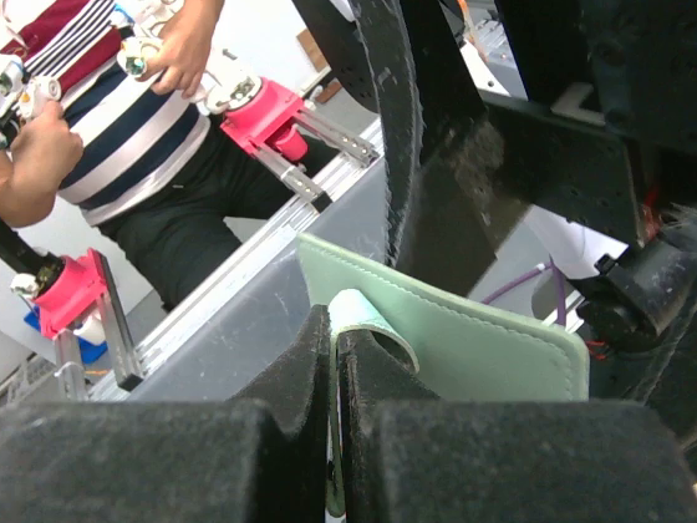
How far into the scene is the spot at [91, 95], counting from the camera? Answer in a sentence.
Measured from the camera, the spot at [91, 95] is 37.1 in away.

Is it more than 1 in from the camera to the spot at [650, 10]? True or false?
True

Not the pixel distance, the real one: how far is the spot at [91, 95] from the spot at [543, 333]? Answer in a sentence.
Between the spot at [91, 95] and the spot at [543, 333], the distance is 41.6 in.

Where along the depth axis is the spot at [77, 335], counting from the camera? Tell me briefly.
The spot at [77, 335] sits 36.3 in from the camera.

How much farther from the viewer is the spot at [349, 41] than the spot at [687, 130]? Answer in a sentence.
The range offset of the spot at [349, 41] beyond the spot at [687, 130] is 9.0 in.

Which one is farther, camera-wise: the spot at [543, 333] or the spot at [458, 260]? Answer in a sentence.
Of the spot at [543, 333] and the spot at [458, 260], the more distant from the viewpoint is the spot at [458, 260].

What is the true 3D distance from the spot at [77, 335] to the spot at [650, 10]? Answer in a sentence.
As the crow flies, the spot at [77, 335] to the spot at [650, 10] is 40.7 in.

